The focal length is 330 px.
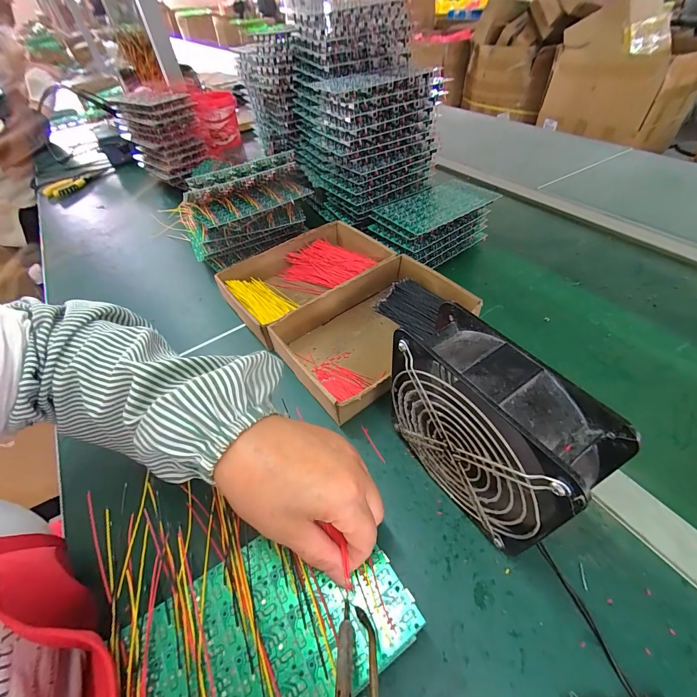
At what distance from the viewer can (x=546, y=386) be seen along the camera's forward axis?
0.664 feet

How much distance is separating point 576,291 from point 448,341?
36.9cm

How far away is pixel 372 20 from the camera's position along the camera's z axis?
0.515 meters

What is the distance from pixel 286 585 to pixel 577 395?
22.1 cm

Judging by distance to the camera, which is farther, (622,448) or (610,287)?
(610,287)

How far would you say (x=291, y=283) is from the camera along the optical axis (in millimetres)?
532

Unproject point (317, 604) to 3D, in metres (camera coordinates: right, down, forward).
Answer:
(-0.020, 0.164, 0.218)

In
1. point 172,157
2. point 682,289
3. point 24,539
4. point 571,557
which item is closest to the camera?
point 24,539

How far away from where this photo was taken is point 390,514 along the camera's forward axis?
0.300m

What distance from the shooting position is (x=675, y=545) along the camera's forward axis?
0.270m

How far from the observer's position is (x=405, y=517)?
0.976ft

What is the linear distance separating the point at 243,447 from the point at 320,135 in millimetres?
528

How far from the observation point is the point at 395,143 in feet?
1.685

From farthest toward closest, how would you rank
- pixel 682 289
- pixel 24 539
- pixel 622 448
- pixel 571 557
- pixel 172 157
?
pixel 172 157, pixel 682 289, pixel 571 557, pixel 24 539, pixel 622 448

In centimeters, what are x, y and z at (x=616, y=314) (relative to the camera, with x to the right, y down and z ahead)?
(37.5, -4.7, 46.1)

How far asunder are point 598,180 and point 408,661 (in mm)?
1006

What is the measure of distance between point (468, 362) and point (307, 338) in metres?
0.262

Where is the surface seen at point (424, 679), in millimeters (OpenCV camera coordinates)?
(52, 225, 231)

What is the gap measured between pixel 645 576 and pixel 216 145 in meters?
1.291

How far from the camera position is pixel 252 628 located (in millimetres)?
212

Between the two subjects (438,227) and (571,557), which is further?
(438,227)

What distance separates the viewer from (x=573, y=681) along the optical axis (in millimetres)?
223
